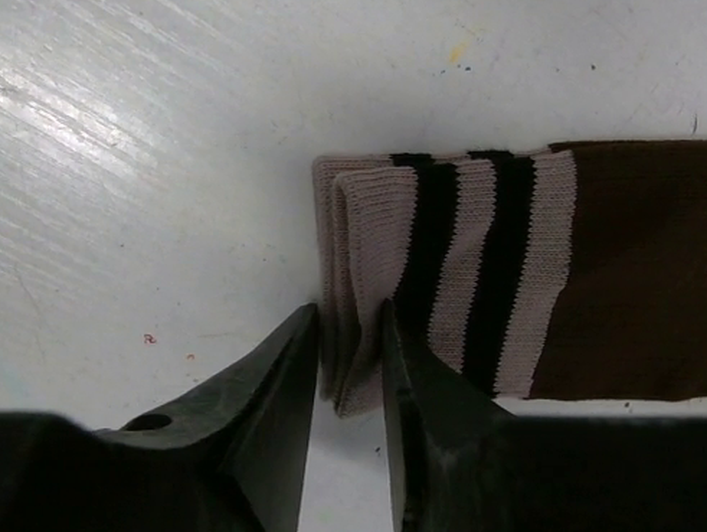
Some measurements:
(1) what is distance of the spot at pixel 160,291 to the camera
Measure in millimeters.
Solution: 145 millimeters
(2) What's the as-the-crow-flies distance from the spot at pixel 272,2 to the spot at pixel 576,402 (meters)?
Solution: 0.140 meters
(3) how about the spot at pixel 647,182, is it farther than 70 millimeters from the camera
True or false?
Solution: true
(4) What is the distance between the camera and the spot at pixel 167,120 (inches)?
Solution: 5.1 inches
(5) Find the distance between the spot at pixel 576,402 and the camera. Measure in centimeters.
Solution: 17.2 centimeters
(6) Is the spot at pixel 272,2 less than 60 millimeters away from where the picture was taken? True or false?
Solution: false
